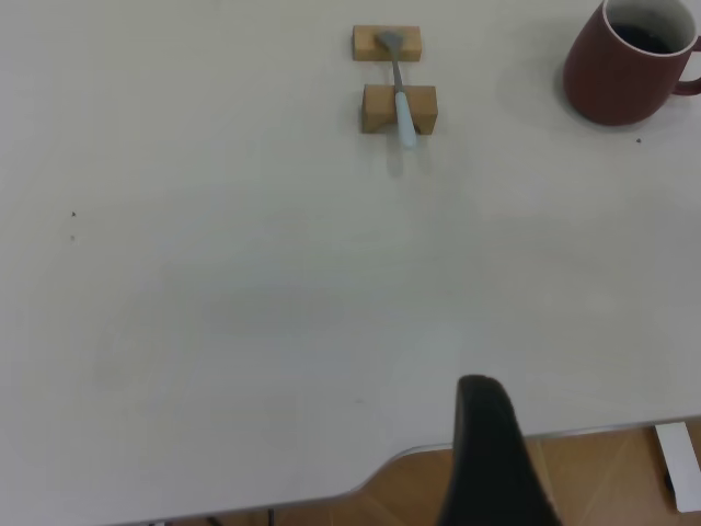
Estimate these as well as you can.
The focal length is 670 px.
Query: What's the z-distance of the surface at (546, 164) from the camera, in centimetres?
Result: Approximately 57.1 centimetres.
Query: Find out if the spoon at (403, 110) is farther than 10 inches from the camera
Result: yes
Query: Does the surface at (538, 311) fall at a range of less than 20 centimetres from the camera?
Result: no
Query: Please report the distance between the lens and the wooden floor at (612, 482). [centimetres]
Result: It's about 138.3 centimetres away.
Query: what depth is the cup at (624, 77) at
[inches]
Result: Close to 21.3 inches.
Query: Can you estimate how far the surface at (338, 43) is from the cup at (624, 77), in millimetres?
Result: approx 247 millimetres
